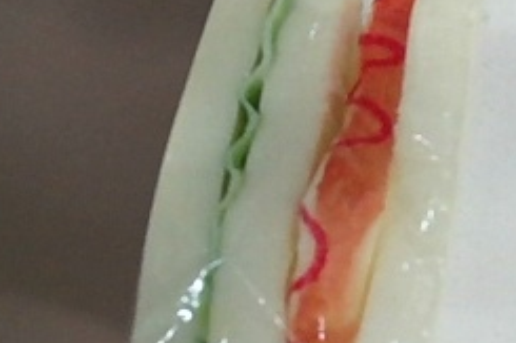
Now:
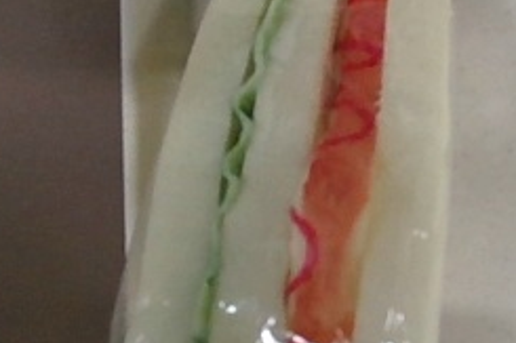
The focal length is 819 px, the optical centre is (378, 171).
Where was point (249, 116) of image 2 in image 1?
moved
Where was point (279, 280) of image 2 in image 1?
moved
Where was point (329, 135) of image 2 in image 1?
moved
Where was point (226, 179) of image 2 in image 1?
moved
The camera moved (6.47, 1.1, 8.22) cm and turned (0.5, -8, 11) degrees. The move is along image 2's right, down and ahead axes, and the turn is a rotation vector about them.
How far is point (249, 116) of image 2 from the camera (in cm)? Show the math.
In image 1: it moved, so can't triangulate
Depth by eye ~ 15.2 cm
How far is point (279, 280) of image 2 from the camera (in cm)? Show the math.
In image 1: it moved, so can't triangulate
Depth by eye ~ 13.5 cm
